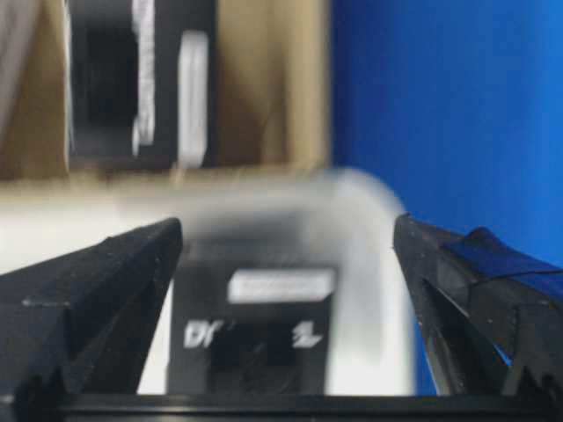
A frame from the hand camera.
[request] depth from camera for the box at (256,330)
In millimeters, please.
[reply] about 203 millimetres
[request] Depth to the spot at pixel (161,54), please. In millimeters, please.
[reply] about 184 millimetres
[request] how far away is the spot at pixel (21,40) from the camera in this shot
In millimeters, please.
[reply] about 212 millimetres
[request] So how far away from us is the spot at pixel (478,93) in this picture in millimeters?
[reply] about 258 millimetres
[request] Compute the depth of the spot at pixel (188,143) in camera coordinates. In millimeters, please.
[reply] about 191 millimetres
[request] how much deeper in the frame is the spot at pixel (247,150) than the spot at pixel (164,175)
In millimeters, please.
[reply] about 59 millimetres
[request] Need depth of the spot at pixel (411,50) from the camera. In millimeters, please.
[reply] about 251 millimetres
